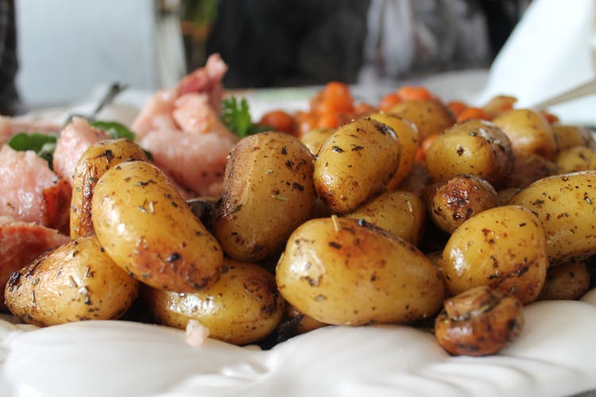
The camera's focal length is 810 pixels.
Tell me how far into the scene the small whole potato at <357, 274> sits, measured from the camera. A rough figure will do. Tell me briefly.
The estimated depth of the small whole potato at <357, 274> from the camera is 28 cm.
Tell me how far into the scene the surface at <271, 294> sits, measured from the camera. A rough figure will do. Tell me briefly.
The estimated depth of the surface at <271, 294> from the camera is 30 cm.
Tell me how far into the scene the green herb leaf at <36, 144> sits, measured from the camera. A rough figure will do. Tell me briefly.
The estimated depth of the green herb leaf at <36, 144> from the camera is 41 cm.
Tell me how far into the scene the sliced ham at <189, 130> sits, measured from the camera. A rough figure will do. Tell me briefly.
The estimated depth of the sliced ham at <189, 130> from the camera is 46 cm.
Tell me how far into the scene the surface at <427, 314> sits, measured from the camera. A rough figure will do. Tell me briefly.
The estimated depth of the surface at <427, 314> from the camera is 29 cm.
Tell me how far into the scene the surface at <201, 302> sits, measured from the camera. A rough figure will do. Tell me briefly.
The estimated depth of the surface at <201, 302> from the camera is 29 cm.
